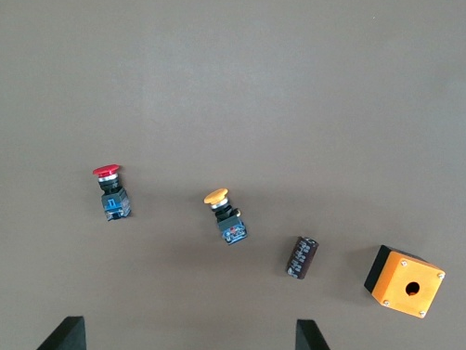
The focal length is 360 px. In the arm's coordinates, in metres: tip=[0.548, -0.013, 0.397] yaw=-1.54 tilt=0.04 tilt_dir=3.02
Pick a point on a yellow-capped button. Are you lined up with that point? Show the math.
Yellow-capped button: at (213, 198)
Where the gripper would land: (209, 199)
Gap right in the image ≈ 0.007 m
Gap up in the image ≈ 0.002 m
Image right, in the arm's axes = (cos(yaw), sin(yaw)) = (cos(-1.54), sin(-1.54)) = (0.031, -1.000)
Image up, in the arm's axes = (-sin(yaw), cos(yaw)) = (1.000, 0.031)
Move = gap right · image right + gap up · image up = 0.007 · (0.031, -1.000) + 0.002 · (1.000, 0.031) = (0.002, -0.007) m
New position = tip + move = (0.548, -0.013) + (0.002, -0.007) = (0.550, -0.020) m
Distance to move = √(0.002² + (-0.007)²) = 0.007 m
Lined up (within 0.02 m)? 0.007 < 0.02, so yes
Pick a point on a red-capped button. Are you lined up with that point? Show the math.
Red-capped button: at (109, 170)
Where the gripper would land: (209, 199)
Gap right in the image ≈ -0.144 m
Gap up in the image ≈ 0.045 m
Image right, in the arm's axes = (cos(yaw), sin(yaw)) = (cos(-1.54), sin(-1.54)) = (0.031, -1.000)
Image up, in the arm's axes = (-sin(yaw), cos(yaw)) = (1.000, 0.031)
Move = gap right · image right + gap up · image up = -0.144 · (0.031, -1.000) + 0.045 · (1.000, 0.031) = (0.041, 0.145) m
New position = tip + move = (0.548, -0.013) + (0.041, 0.145) = (0.589, 0.132) m
Distance to move = √(0.041² + 0.145²) = 0.151 m
Lined up (within 0.02 m)? 0.151 ≥ 0.02, so no
